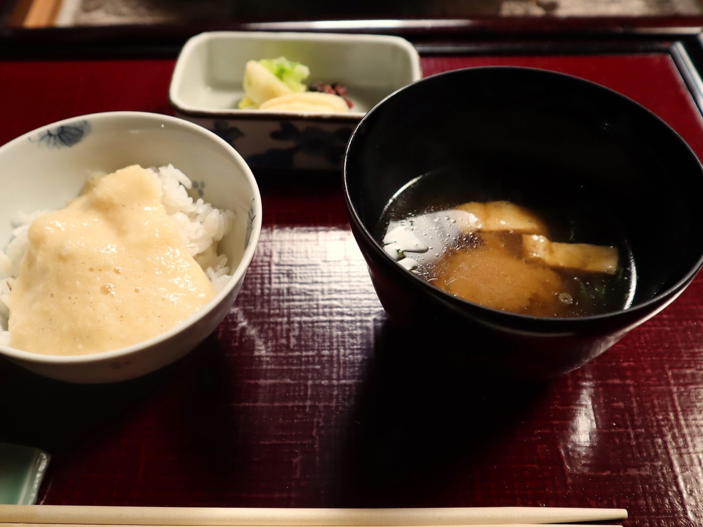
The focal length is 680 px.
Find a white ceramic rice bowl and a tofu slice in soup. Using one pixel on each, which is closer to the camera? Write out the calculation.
White ceramic rice bowl: pixel (58, 183), depth ~ 27.8 cm
Tofu slice in soup: pixel (571, 255), depth ~ 24.3 cm
Comparison: 24.3 < 27.8
Closer to the camera: tofu slice in soup
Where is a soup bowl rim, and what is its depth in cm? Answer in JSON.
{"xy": [499, 312], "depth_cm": 17.8}
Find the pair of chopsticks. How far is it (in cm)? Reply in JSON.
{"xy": [245, 525], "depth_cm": 20.7}
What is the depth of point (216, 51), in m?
0.361
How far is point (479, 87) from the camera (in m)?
0.254
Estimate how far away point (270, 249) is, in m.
0.291
